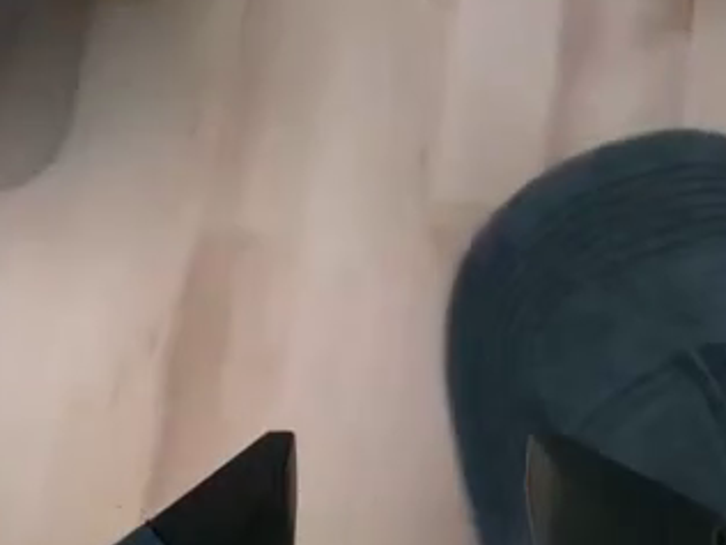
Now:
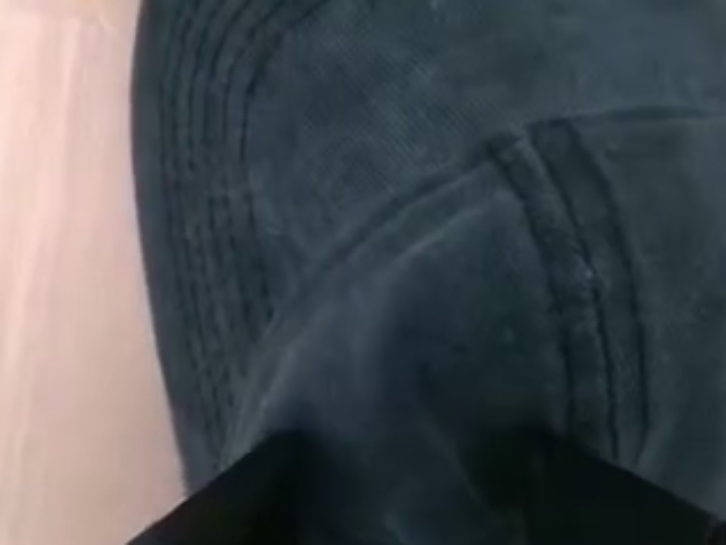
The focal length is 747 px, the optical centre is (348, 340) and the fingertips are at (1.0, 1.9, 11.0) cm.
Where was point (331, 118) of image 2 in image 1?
[586, 344]
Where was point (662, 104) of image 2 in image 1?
out of view
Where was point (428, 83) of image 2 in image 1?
[640, 326]
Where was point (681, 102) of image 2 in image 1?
out of view
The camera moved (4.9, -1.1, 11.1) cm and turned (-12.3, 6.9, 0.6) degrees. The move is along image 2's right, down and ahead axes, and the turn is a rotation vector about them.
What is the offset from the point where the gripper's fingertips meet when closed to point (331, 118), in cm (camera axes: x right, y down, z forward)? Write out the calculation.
Same point in image 1: (586, 344)
Lens distortion: small
Without the rotation = (586, 344) rotated by (12.3, -6.9, -0.6) degrees = (493, 181)
Parallax in x = 493 - 331 = 162 px
Pixels from centre = 493 - 348 = 145 px
Depth = (focal length * move right - pixels from centre * move ahead) / parallax = (747 * 4.9 - 145 * 11.1) / 162 = (3660.3 - 1609.5) / 162 = 2050.8 / 162 = 12.7 cm
Right of the camera = (x - centre x) * depth / focal length = (331 - 348) * 12.7 / 747 = -0.3 cm
Down from the camera = (y - centre y) * depth / focal length = (118 - 340) * 12.7 / 747 = -3.8 cm
From the fingertips = (right, down, depth) - fingertips = (-0.3, -3.8, 12.7) - (1.0, 1.9, 11.0) = (-1.3, -5.7, 1.7) cm
Would the fingertips close on that exact spot? no
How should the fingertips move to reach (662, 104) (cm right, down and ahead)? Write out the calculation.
Same point in image 1: out of view, so can't triangulate
Estimated depth: about 11.4 cm
Right of the camera = (x - centre x) * depth / focal length = (662 - 348) * 11.4 / 747 = 4.8 cm
Down from the camera = (y - centre y) * depth / focal length = (104 - 340) * 11.4 / 747 = -3.6 cm
From the fingertips = (right, down, depth) - fingertips = (4.8, -3.6, 11.4) - (1.0, 1.9, 11.0) = (3.8, -5.5, 0.4) cm
Would the fingertips close on that exact spot? no
